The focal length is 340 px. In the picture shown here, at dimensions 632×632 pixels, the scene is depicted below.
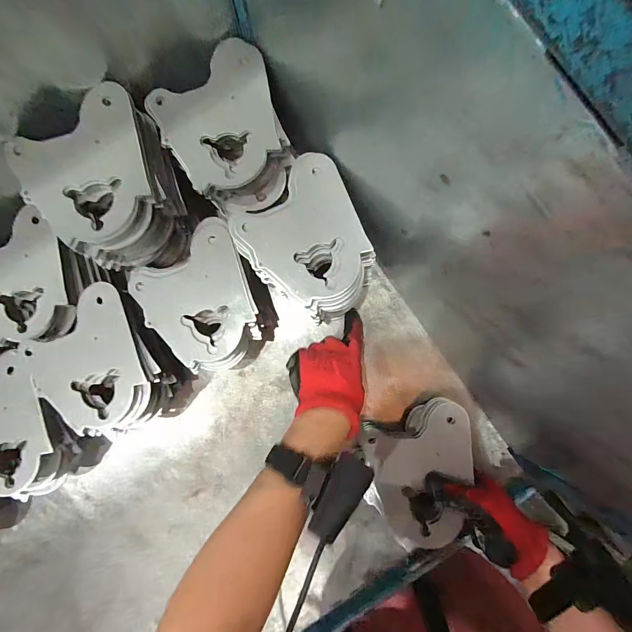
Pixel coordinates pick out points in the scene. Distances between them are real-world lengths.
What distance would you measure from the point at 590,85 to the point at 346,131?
312 millimetres

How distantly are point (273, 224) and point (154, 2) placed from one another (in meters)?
0.232

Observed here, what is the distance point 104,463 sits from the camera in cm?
46.6

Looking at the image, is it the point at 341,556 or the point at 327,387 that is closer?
the point at 327,387

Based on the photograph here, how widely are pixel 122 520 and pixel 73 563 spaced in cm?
9.8

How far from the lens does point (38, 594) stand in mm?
483

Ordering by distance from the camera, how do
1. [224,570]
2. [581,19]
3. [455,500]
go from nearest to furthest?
1. [581,19]
2. [224,570]
3. [455,500]

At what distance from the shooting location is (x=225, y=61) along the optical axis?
0.364m

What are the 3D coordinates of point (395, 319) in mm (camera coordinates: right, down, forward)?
(111, 6, 475)

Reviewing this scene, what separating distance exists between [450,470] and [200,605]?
285mm

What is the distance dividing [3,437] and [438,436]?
51.5cm

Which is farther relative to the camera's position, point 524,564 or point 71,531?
point 71,531

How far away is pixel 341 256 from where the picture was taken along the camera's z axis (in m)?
0.369

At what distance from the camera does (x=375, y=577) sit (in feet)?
1.484

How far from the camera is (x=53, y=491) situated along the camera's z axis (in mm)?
453

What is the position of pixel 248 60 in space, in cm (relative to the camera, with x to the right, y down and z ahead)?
(-7.2, -27.2, 36.1)

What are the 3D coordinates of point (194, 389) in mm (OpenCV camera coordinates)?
(-168, 102, 470)

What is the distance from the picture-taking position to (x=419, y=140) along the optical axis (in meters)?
0.379

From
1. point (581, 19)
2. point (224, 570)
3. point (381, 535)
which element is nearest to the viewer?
point (581, 19)

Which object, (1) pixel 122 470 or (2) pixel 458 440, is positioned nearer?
(2) pixel 458 440

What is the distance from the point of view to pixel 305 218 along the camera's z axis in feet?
1.240

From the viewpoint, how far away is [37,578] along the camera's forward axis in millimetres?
480

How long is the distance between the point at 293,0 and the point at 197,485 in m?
0.568
